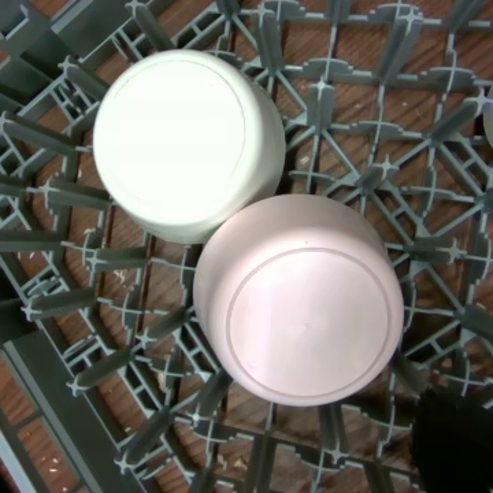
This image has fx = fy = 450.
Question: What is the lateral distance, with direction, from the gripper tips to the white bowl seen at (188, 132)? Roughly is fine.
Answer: It's 8 mm left.

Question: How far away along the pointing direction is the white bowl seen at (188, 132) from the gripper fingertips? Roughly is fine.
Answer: Approximately 170 mm.

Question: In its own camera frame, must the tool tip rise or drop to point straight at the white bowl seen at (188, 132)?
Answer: It has to go up to point at the white bowl seen at (188, 132).

